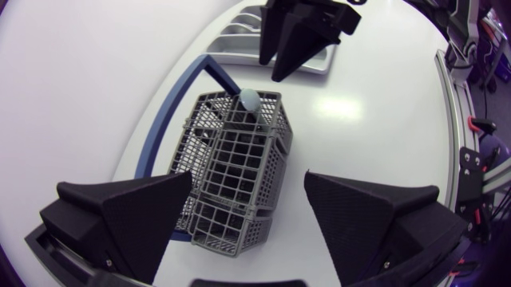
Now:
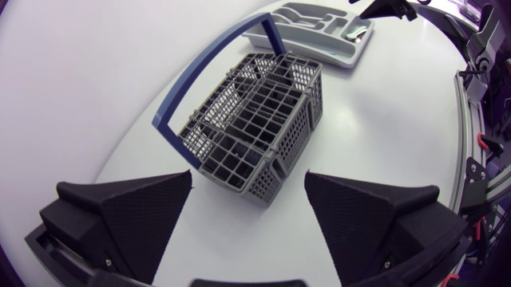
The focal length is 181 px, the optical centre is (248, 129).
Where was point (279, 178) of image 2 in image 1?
[267, 218]
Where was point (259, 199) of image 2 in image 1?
[255, 244]
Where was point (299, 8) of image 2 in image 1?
[257, 12]
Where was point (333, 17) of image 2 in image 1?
hidden
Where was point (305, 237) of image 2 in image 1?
[306, 262]
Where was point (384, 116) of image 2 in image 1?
[368, 123]
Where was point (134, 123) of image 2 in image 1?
[116, 166]
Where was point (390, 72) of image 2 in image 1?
[367, 69]
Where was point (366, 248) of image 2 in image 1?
on the gripper
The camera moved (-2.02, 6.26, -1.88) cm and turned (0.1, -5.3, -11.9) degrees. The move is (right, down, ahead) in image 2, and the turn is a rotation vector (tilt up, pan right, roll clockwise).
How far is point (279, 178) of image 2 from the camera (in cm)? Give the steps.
In image 1: (267, 218)
Lens distortion: too large to triangulate
Depth ≈ 26.2 cm
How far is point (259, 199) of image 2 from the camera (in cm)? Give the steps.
In image 1: (255, 244)
Lens distortion: too large to triangulate
Depth ≈ 23.6 cm
